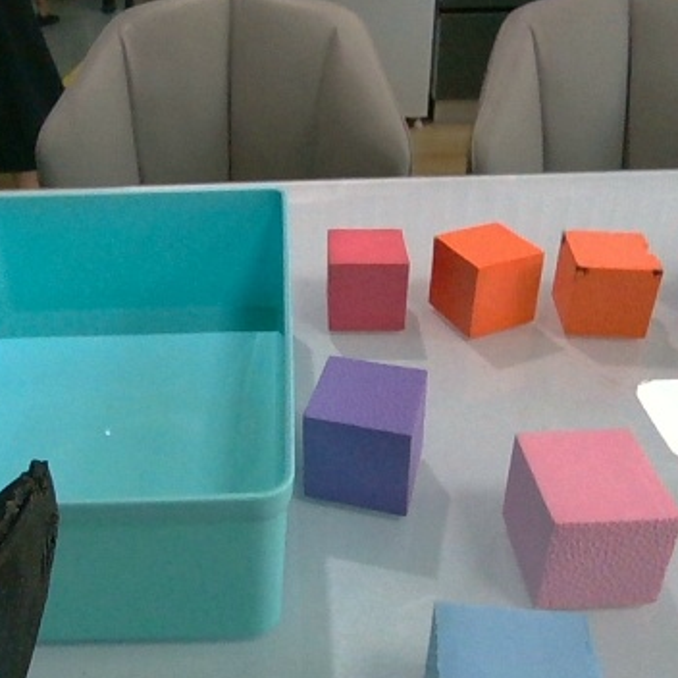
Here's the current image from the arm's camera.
The lateral shift required before the jaws line up with the paler blue block @ x=509, y=675 is 75 mm right.
To point right at the paler blue block @ x=509, y=675, the image-frame shift for the gripper is down.
